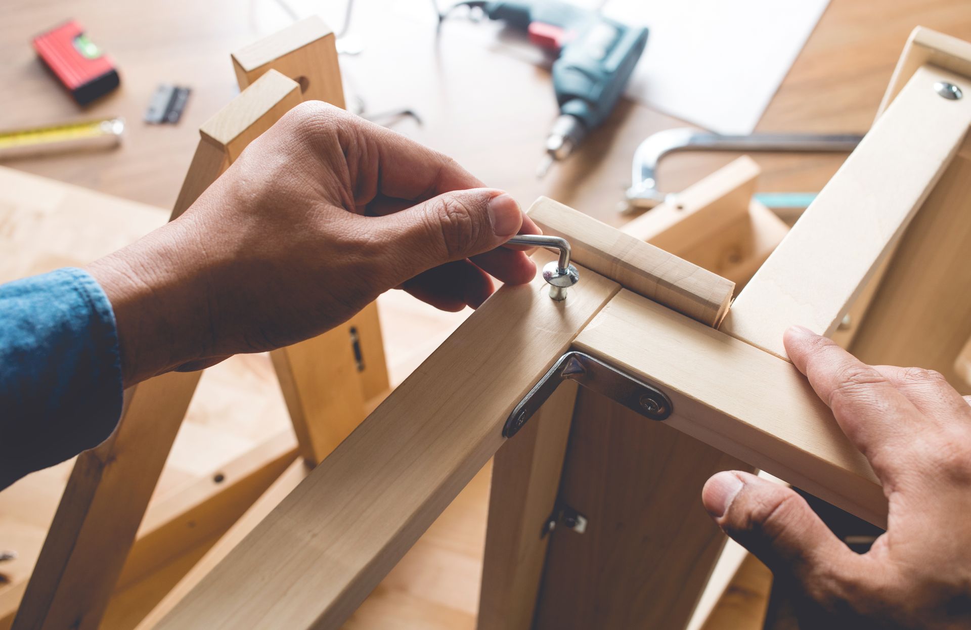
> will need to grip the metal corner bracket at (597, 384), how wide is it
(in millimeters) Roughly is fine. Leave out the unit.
15
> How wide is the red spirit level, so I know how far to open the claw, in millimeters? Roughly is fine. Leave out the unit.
45
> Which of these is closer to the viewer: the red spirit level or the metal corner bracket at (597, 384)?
metal corner bracket
